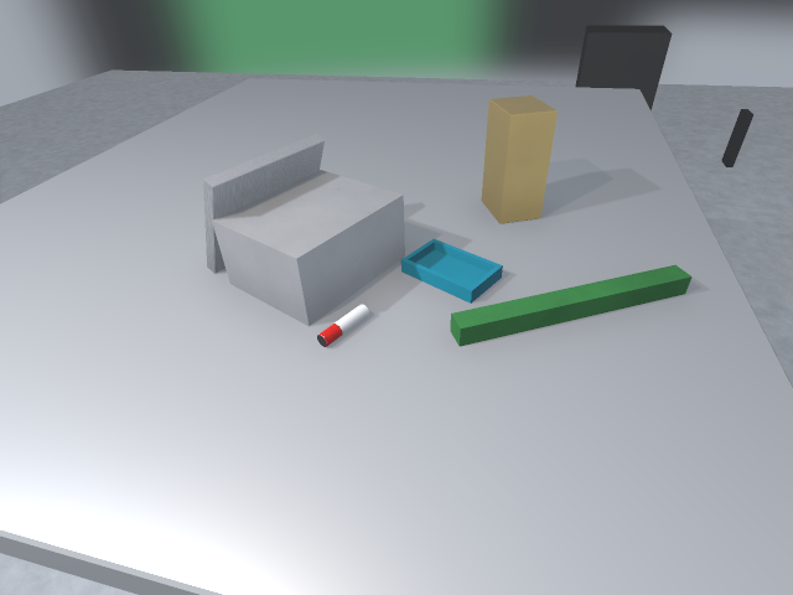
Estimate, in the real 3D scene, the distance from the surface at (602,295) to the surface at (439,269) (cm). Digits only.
13
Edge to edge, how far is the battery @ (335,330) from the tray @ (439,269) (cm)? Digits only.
6
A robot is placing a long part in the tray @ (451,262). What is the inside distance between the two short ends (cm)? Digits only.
6
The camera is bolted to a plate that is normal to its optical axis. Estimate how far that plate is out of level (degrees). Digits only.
53
